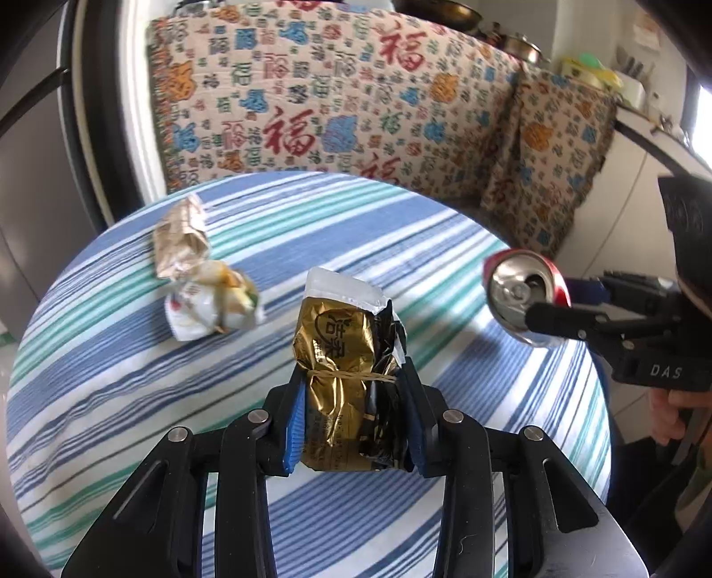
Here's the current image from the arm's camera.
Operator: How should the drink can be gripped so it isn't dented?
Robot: gently, without squeezing hard
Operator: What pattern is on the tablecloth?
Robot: stripes
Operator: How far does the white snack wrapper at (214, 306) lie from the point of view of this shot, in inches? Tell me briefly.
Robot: The depth of the white snack wrapper at (214, 306) is 6.2 inches.
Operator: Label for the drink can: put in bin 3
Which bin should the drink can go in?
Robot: bin 3
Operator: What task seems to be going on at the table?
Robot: picking up items and clearing the table
